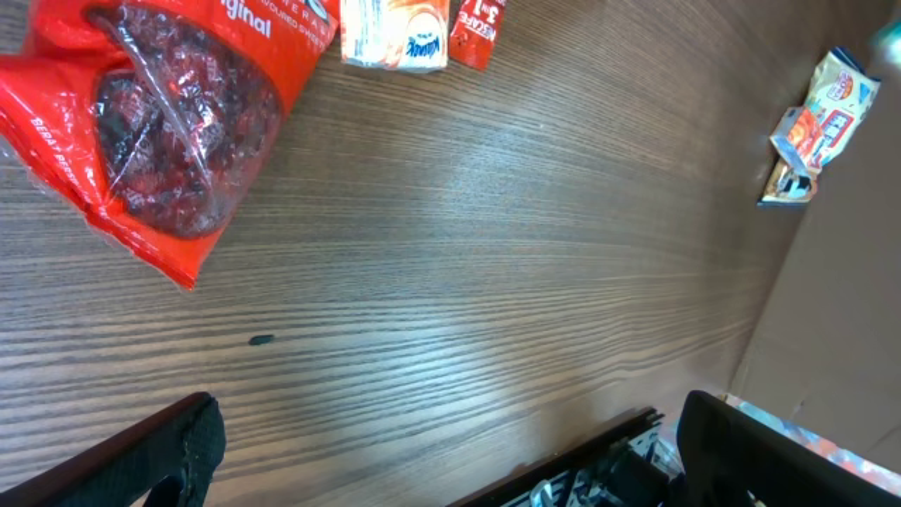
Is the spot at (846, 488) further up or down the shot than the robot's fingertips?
down

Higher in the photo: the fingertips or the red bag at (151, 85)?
the red bag at (151, 85)

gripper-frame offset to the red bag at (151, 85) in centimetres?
left: 9.0; up: 5.8; forward: 7.5

